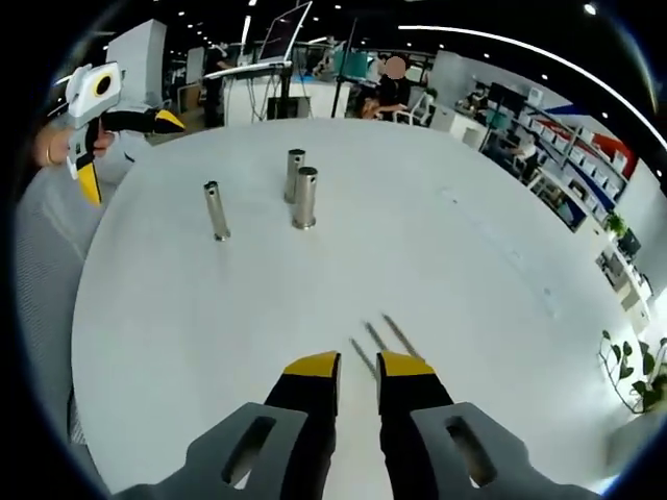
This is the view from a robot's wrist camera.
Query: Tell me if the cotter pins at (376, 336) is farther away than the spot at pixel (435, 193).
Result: no
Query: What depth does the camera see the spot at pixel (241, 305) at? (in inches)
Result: around 6.3 in
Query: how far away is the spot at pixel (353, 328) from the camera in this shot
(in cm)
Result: around 16.6 cm
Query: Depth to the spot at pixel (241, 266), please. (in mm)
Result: around 184 mm
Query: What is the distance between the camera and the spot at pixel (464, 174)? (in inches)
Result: around 18.4 in
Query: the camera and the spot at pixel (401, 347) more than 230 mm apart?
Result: no
